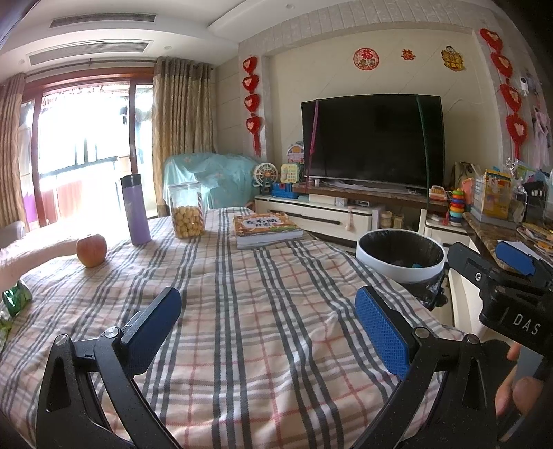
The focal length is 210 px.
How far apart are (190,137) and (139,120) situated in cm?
86.8

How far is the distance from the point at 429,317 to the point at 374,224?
1.33m

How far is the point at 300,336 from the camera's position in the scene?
22.6 centimetres

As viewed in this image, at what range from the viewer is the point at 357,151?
1502 mm

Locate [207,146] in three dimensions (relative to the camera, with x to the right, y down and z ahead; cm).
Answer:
(-81.6, -113.4, 278.7)

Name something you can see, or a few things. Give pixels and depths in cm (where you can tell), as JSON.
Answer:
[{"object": "book", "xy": [267, 229], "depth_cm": 52.4}, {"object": "purple flask", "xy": [136, 209], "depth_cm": 51.0}, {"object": "bin", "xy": [400, 257]}, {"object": "worktop", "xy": [263, 331], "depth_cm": 24.0}, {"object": "apple", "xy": [91, 249], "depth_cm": 39.2}, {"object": "green wrapper", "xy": [16, 298]}]

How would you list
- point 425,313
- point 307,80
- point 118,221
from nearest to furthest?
point 425,313, point 307,80, point 118,221

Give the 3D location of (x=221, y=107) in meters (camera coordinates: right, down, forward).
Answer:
(-0.637, -1.718, 2.674)

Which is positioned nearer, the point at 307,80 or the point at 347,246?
the point at 347,246

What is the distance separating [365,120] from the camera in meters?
1.37

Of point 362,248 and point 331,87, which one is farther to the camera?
point 331,87

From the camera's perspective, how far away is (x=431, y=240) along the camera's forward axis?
1.246 ft

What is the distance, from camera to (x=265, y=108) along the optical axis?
209.1 cm

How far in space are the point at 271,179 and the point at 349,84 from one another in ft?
4.05

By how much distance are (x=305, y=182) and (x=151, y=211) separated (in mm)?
1918

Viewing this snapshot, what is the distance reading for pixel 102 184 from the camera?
2.92 m

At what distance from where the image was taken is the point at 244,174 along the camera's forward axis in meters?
2.10

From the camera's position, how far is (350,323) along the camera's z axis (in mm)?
233
